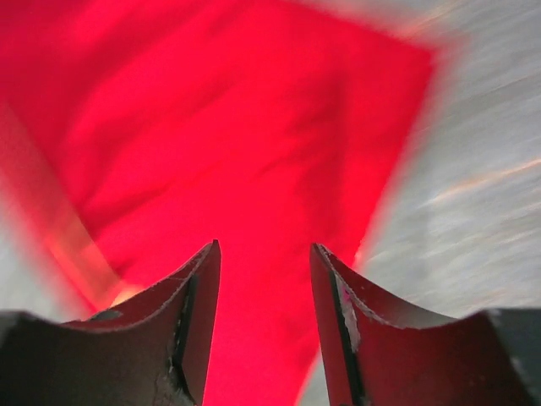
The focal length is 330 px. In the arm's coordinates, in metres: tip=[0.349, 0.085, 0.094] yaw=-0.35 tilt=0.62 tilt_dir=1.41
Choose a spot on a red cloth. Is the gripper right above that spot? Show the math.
Red cloth: pixel (243, 123)
Where the gripper would land: (281, 203)
Gap right in the picture: about -0.025 m
Gap up in the picture: about 0.054 m
Picture right, in the arm's axes = (cos(yaw), sin(yaw)) = (cos(-0.35), sin(-0.35)) = (0.939, -0.343)
Picture up, in the arm's axes = (-sin(yaw), cos(yaw)) = (0.343, 0.939)
Move = gap right * picture right + gap up * picture up = -0.025 * (0.939, -0.343) + 0.054 * (0.343, 0.939) = (-0.005, 0.059) m
Goal = tip + move = (0.349, 0.085) + (-0.005, 0.059) = (0.344, 0.144) m
Distance to move = sqrt((-0.005)^2 + 0.059^2) = 0.059 m
Lined up (within 0.02 m)? 0.059 >= 0.02, so no
